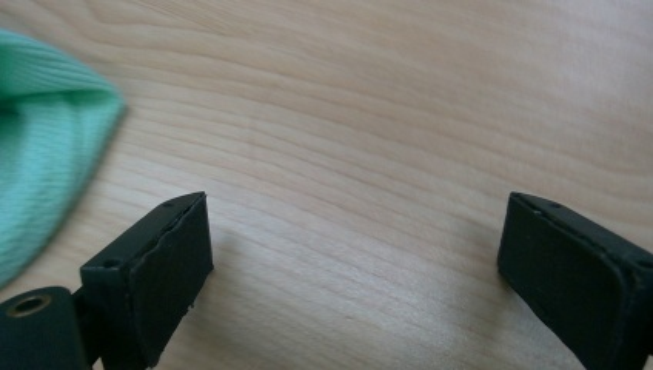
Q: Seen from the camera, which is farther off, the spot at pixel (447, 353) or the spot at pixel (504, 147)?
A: The spot at pixel (504, 147) is further away.
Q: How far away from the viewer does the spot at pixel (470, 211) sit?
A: Depth: 0.109 m.
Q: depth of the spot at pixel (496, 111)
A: 0.126 m from the camera.
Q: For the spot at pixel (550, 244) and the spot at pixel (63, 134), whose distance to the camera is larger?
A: The more distant is the spot at pixel (63, 134).
